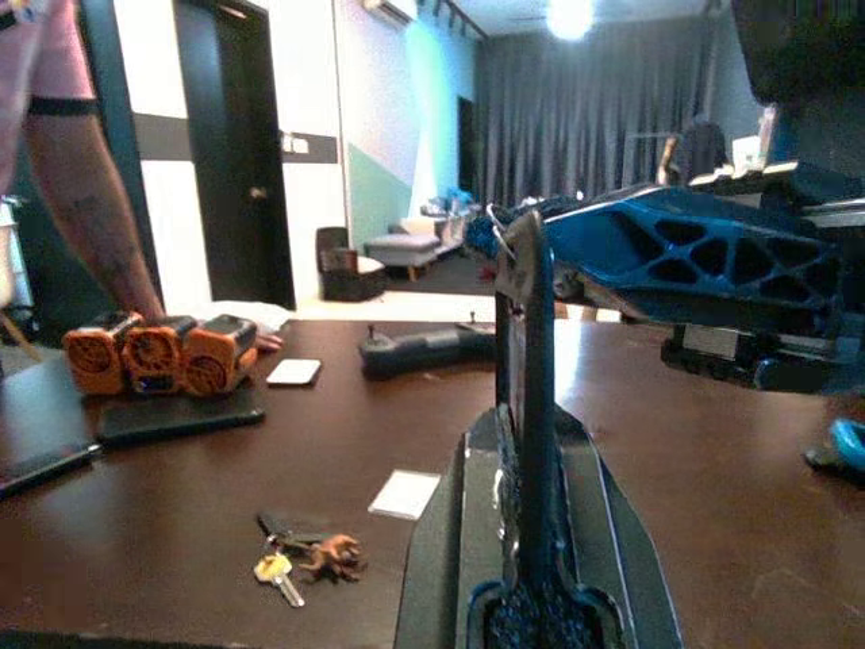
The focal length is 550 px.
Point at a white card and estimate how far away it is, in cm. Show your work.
Position in the image: (292, 371)
Opposite edges: (273, 371), (316, 371)
Span in the image = 316 − 273 = 43 px
Actual span ≈ 5.5 cm
Depth = focal length × actual span / span in the image = 550 × 5.5 / 43 = 70.3 cm
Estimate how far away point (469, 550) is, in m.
0.07
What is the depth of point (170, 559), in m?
0.37
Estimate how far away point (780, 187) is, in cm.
12.4
